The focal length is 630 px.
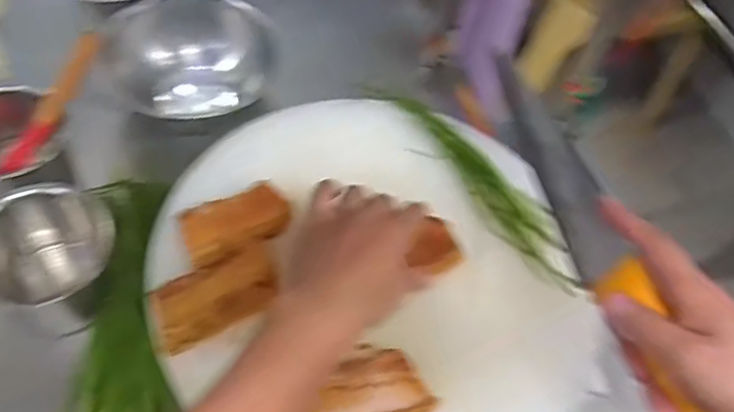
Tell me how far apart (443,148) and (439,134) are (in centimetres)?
1.9

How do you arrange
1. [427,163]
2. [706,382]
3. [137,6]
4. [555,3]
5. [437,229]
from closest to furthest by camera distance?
[706,382], [437,229], [427,163], [137,6], [555,3]

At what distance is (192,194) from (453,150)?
0.797ft

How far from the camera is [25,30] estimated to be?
81.2cm

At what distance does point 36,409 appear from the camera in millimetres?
623

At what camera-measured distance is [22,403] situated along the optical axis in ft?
2.023

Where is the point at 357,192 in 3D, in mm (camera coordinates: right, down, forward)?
(-8, -10, 478)

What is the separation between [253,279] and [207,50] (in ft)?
1.152

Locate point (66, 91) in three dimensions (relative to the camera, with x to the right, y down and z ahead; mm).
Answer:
(-288, -110, 582)

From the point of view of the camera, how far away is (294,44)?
3.369 feet

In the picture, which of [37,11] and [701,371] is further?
[37,11]

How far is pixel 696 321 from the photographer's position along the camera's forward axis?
14.99 inches

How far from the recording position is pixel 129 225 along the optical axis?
23.61 inches

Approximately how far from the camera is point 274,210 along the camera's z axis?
0.504 m

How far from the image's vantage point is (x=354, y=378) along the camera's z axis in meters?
0.450

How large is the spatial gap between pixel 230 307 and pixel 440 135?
0.878ft

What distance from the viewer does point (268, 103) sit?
2.364ft

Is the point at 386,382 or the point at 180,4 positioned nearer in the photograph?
the point at 386,382

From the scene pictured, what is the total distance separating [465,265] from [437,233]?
1.35 inches

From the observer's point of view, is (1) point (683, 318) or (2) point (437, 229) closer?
(1) point (683, 318)

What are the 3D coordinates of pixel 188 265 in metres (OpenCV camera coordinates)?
(-0.137, 0.046, 0.475)

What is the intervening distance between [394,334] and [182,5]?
43.9 cm

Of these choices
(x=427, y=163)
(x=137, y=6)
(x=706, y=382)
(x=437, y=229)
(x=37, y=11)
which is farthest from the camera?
(x=37, y=11)
